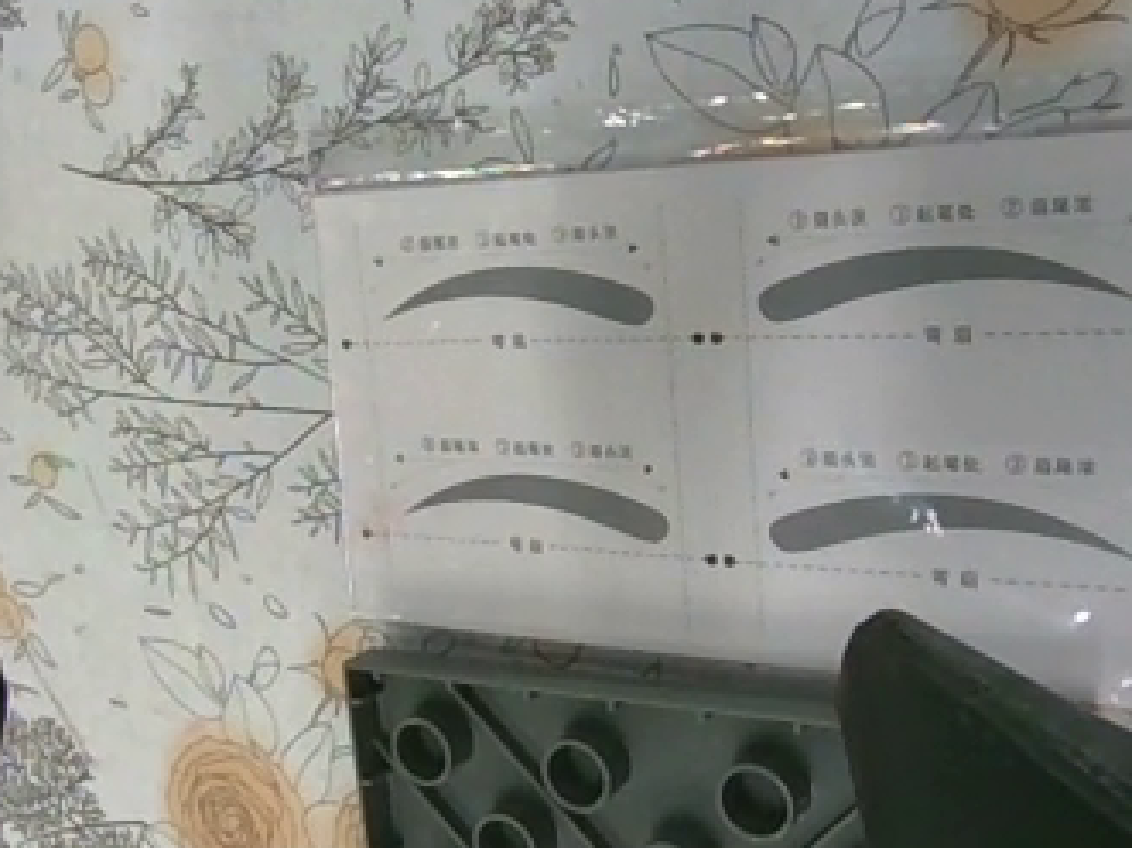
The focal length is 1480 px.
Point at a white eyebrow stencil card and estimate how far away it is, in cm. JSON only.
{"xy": [760, 398], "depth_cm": 23.0}
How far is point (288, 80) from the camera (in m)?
0.270
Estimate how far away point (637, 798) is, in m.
0.251
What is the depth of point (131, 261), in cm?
30.2
